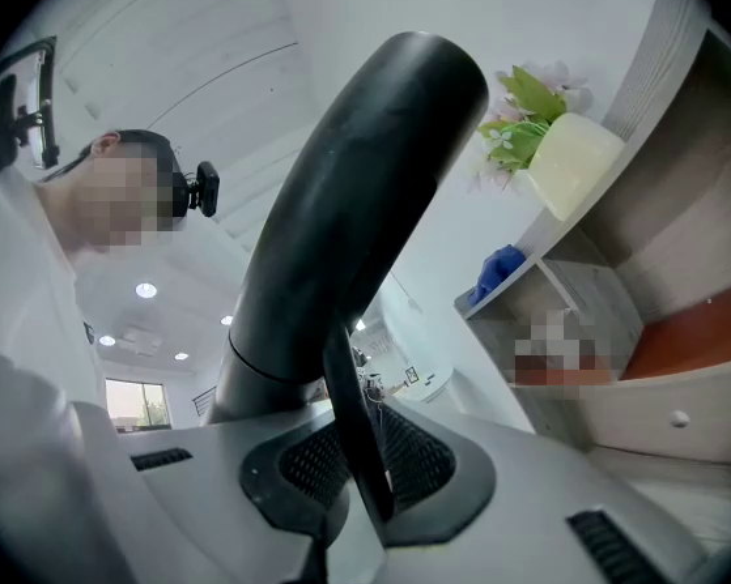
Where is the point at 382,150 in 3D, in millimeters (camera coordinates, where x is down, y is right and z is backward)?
(-54, 6, -67)

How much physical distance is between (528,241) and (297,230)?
42.6cm

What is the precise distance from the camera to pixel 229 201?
52.70 inches

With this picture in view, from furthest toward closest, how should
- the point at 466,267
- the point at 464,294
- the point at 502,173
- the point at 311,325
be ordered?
the point at 466,267 > the point at 464,294 > the point at 502,173 > the point at 311,325

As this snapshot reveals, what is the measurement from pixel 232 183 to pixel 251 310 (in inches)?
65.34

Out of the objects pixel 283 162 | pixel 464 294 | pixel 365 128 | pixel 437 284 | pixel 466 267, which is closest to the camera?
pixel 365 128

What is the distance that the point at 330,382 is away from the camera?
0.277 feet

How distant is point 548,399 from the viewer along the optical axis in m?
0.362

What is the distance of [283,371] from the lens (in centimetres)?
8.9

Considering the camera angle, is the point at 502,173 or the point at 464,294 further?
the point at 464,294

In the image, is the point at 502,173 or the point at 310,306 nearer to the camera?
the point at 310,306

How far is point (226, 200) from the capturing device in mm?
1317

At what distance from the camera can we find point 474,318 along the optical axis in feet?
1.589

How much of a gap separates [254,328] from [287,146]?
1568 millimetres

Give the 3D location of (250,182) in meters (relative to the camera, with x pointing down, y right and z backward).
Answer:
(-0.842, -0.879, -1.300)

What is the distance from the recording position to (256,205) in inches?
59.92

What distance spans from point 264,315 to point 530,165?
315 mm

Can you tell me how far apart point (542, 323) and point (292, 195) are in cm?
57.7

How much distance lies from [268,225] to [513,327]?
1.974 ft

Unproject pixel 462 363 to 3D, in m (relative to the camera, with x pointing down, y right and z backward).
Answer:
(0.489, 0.660, -1.201)

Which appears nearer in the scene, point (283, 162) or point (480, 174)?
point (480, 174)

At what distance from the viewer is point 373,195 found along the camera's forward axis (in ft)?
0.242

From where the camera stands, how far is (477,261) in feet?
1.897
